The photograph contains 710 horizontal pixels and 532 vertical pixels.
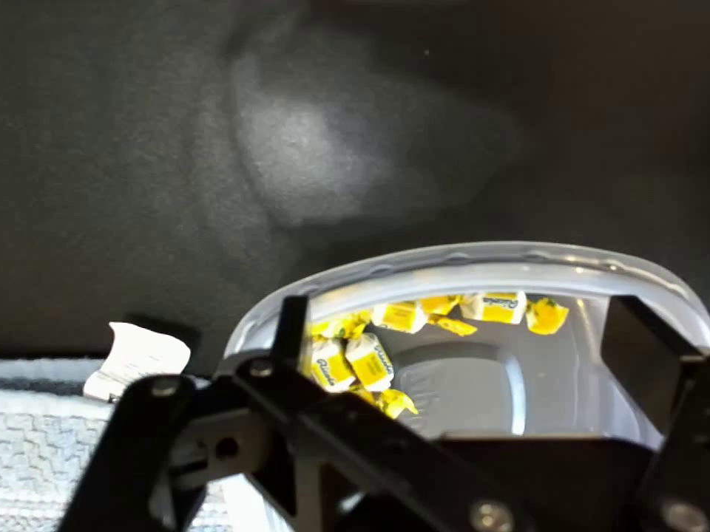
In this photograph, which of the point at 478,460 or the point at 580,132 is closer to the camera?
the point at 478,460

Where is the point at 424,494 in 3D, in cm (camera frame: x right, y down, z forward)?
(0.9, 3.1, 7.2)

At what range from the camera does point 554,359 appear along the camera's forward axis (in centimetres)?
22.9

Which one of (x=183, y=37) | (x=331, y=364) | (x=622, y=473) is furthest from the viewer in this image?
(x=331, y=364)

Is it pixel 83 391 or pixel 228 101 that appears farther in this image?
pixel 83 391

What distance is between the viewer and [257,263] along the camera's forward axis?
0.226 m

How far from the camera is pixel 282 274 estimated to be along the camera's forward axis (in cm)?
22.7

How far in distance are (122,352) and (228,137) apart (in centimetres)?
10.3

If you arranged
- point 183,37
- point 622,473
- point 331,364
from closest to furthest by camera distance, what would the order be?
point 622,473
point 183,37
point 331,364

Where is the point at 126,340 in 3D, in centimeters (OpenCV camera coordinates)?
(-9.7, 3.2, 23.2)

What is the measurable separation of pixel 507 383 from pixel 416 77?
0.435ft

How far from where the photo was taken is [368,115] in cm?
20.7

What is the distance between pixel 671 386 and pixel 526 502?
0.224ft

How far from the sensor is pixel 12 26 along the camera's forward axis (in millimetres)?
203

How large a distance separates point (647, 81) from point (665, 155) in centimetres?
2.9

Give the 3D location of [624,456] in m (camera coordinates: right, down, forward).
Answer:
(0.045, 0.032, 0.091)

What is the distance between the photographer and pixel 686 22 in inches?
7.59

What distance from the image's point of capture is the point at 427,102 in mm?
204

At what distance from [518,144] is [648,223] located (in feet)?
0.205

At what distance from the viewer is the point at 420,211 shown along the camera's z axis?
0.712 ft

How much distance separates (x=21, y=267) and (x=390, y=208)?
6.22 inches

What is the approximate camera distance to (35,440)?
23.4 cm
